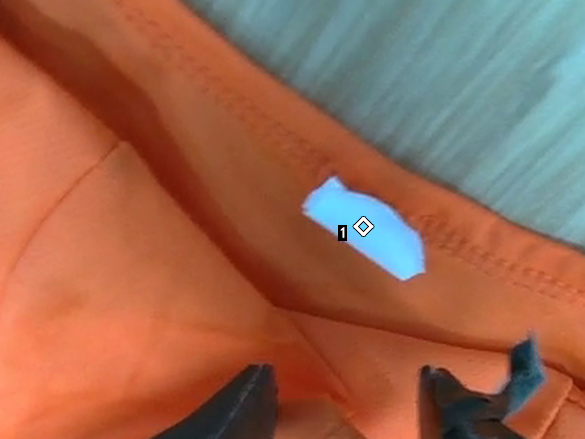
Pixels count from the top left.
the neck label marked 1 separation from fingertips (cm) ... 3.5
